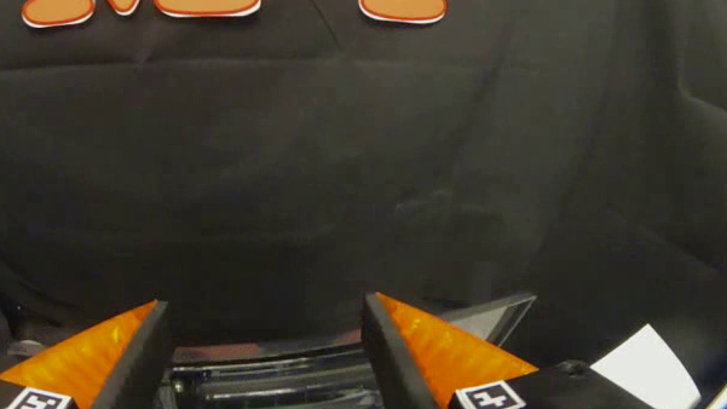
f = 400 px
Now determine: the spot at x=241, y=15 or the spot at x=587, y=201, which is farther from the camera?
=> The spot at x=587, y=201.
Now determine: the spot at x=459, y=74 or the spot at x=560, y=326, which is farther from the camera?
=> The spot at x=560, y=326.
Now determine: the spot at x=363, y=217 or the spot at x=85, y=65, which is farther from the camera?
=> The spot at x=363, y=217.
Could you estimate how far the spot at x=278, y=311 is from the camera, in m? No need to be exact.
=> 0.91 metres.
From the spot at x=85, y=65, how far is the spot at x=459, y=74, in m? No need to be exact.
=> 0.65 metres.
